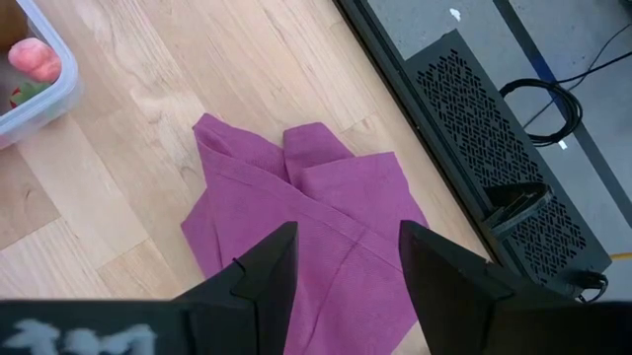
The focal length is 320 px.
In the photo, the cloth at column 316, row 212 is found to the left of the gripper.
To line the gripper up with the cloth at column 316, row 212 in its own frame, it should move 1 cm left and 6 cm down.
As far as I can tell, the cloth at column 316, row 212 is 25 cm from the camera.
